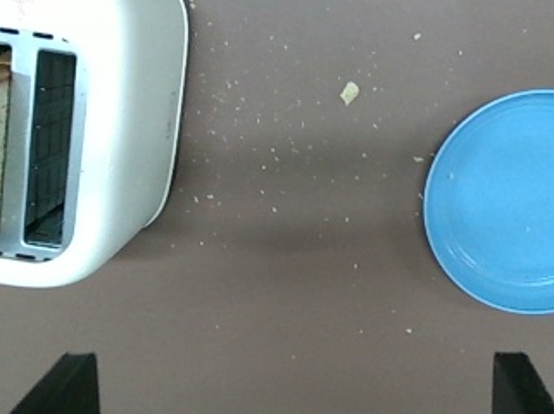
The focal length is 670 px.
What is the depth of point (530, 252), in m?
0.593
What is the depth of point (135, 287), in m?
0.608
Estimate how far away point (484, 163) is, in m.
0.581
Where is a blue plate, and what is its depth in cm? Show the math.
Position in the image: (539, 197)
Endpoints: (540, 90), (540, 313)
Size in the image = 313 − 90 = 223 px
Physical size ≈ 19.7 cm
Depth = focal length × physical size ÷ size in the image = 670 × 19.7 ÷ 223 = 59.2 cm
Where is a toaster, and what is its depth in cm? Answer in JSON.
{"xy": [90, 25], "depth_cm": 41.4}
